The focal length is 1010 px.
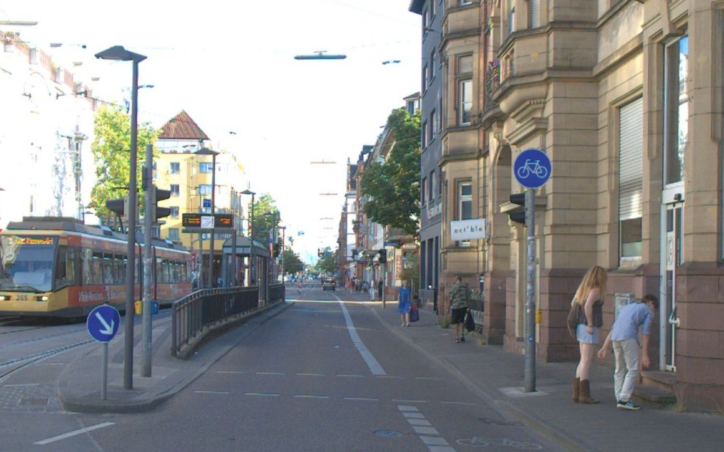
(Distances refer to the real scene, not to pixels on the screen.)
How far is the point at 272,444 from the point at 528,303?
1467 centimetres

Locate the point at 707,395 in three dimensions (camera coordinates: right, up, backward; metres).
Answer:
(4.14, -1.94, -12.16)

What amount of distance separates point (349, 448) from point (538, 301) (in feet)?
40.3

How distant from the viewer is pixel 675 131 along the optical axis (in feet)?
46.5

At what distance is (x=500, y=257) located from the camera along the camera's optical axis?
26606 millimetres

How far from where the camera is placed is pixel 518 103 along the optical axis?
21383 millimetres

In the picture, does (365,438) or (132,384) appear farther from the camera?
(132,384)

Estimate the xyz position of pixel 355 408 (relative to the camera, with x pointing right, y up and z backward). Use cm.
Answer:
(-8, -217, -1248)

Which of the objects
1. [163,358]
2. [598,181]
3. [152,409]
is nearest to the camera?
[152,409]

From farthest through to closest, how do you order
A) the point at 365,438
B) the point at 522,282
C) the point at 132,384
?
the point at 522,282
the point at 132,384
the point at 365,438

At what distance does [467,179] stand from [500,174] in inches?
284

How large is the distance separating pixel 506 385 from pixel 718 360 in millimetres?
5418

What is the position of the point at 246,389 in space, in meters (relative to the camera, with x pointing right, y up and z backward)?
(-1.64, -2.20, -14.12)

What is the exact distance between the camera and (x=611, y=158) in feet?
64.1

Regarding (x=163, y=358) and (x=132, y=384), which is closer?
(x=132, y=384)

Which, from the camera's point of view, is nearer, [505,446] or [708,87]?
[505,446]

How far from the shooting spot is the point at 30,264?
32.4m

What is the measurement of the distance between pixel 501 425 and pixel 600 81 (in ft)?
33.5

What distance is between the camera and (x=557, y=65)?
20303 millimetres

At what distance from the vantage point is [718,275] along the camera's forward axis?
11.8 metres

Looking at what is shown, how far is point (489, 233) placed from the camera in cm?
2688

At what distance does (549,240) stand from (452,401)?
700cm

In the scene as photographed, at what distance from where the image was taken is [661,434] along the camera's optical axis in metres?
10.3
